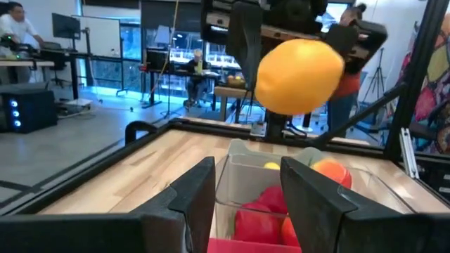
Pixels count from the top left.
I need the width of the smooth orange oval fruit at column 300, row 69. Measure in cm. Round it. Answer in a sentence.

Side to side, the width of the smooth orange oval fruit at column 300, row 69 is about 6 centimetres.

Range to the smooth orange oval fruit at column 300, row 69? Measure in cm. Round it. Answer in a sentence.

The distance from the camera to the smooth orange oval fruit at column 300, row 69 comes out to 15 centimetres.

